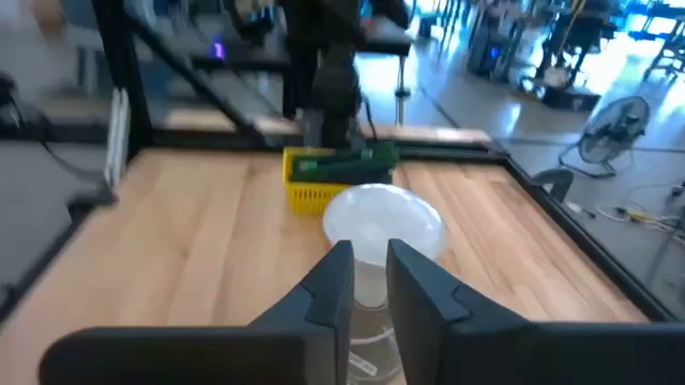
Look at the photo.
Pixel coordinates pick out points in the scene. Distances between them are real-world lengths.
The straight-line distance between the spot at pixel 608,271 and the spot at pixel 531,314 is 0.167m.
Relative to the camera, the spot at pixel 152,211 sits at a depth of 0.503m.
The spot at pixel 55,125 appears at a camera distance of 0.643m.
The image puts the spot at pixel 521,203 at a depth of 0.624m.
In camera coordinates, the spot at pixel 608,271 has a depth of 0.486m.
